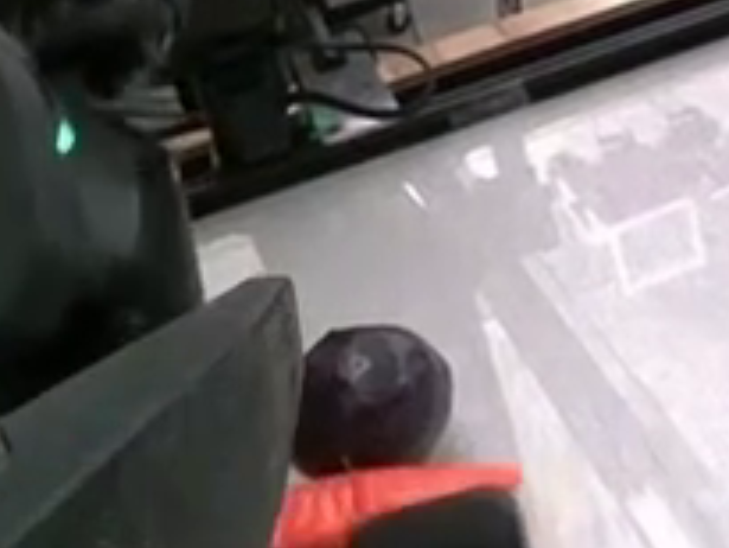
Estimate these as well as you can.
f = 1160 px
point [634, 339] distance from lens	18.3 inches
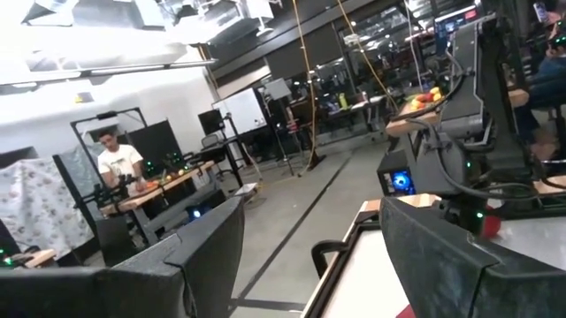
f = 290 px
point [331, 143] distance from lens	196.7 inches
